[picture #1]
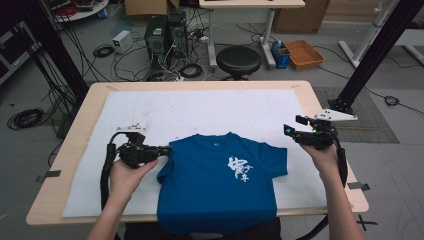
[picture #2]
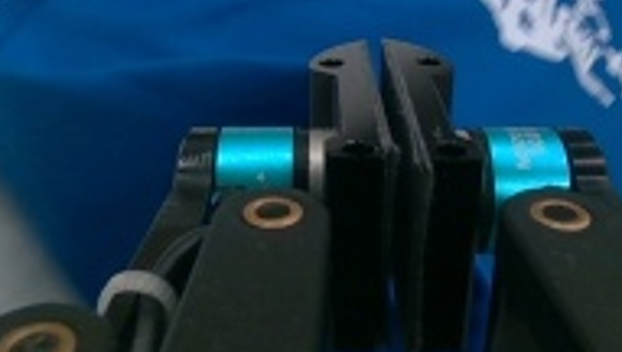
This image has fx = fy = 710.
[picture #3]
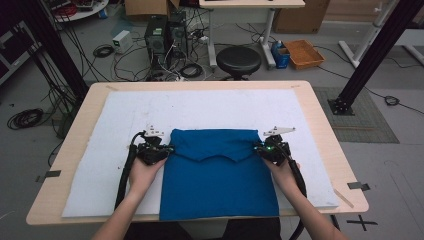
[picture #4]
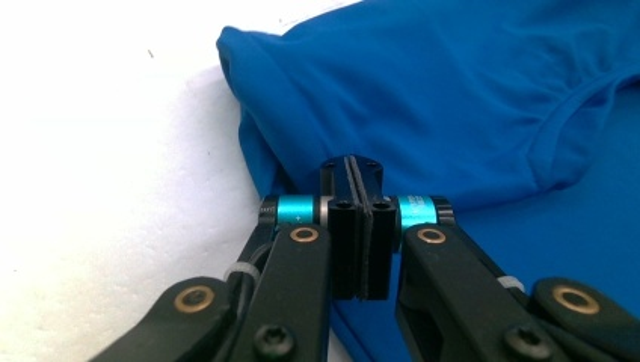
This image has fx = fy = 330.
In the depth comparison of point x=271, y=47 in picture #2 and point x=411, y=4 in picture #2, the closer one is point x=271, y=47 in picture #2.
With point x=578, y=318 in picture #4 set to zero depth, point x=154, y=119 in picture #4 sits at 8.1 cm.
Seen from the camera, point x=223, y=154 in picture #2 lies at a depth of 9.4 cm.
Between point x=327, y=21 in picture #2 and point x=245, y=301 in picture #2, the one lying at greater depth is point x=327, y=21 in picture #2.
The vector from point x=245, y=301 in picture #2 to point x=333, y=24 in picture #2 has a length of 19.5 cm.
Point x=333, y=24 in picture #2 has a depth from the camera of 24.7 cm.
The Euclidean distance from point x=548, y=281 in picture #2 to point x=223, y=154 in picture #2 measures 4.5 cm.
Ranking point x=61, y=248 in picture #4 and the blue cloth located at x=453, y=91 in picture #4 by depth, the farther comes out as the blue cloth located at x=453, y=91 in picture #4.
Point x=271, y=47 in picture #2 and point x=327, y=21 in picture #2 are 2.7 cm apart.
